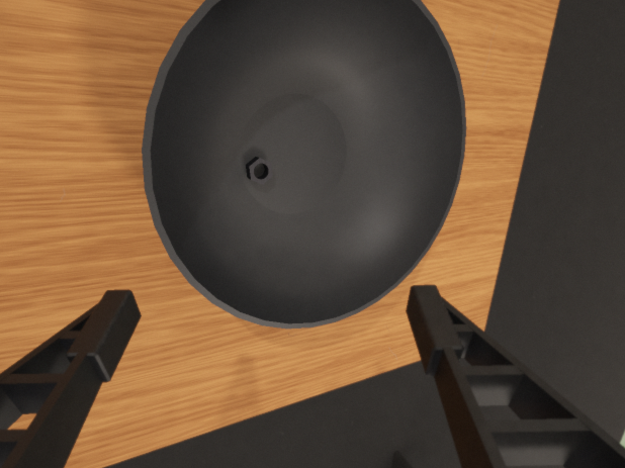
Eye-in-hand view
Ranking the spot at pixel [129, 185] and the bowl at [327, 139] by depth, the farther comes out as the bowl at [327, 139].
Measured from the camera, the spot at pixel [477, 98] is 28 centimeters away.
The z-distance from the camera to the spot at pixel [16, 44] is 15 centimeters.
Along the camera's viewing axis, the nut at [266, 170] is 21 centimeters out.
The segment joining the nut at [266, 170] and the bowl at [327, 139] has a length of 4 centimeters.
